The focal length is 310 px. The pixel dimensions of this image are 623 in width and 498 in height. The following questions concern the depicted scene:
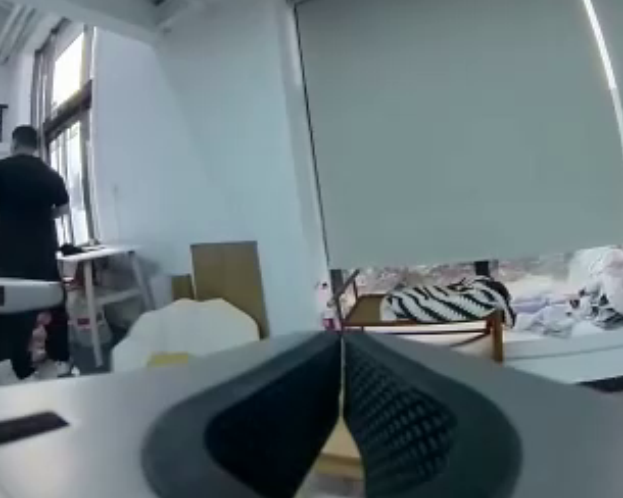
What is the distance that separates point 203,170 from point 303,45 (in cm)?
108.3

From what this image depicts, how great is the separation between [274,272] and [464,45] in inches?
66.93

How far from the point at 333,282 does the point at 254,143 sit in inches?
39.57

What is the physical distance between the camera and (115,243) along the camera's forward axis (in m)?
2.854

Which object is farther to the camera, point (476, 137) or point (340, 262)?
point (340, 262)

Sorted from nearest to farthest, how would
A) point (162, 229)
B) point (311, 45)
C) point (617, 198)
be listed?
point (617, 198) < point (311, 45) < point (162, 229)

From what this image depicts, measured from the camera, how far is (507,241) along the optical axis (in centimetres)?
142.2

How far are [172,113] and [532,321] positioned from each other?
2692mm

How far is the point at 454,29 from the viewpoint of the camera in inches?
49.92

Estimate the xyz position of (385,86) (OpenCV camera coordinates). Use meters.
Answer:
(0.404, -0.902, 1.534)

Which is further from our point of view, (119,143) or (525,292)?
(119,143)

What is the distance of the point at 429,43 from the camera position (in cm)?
135.2

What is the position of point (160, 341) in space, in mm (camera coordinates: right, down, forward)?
(-936, 598, 1885)

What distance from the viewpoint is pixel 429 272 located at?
78.61 inches

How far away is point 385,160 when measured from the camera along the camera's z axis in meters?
1.636

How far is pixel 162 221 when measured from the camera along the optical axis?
239.1 cm

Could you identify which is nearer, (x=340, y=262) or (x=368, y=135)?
(x=368, y=135)

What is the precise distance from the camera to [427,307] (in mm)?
1167

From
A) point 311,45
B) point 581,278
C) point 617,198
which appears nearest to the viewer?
point 617,198

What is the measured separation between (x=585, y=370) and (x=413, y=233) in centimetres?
115.1

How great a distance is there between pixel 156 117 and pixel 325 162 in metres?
1.505

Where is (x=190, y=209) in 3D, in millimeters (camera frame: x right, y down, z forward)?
(-876, -267, 2193)

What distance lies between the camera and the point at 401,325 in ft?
4.089
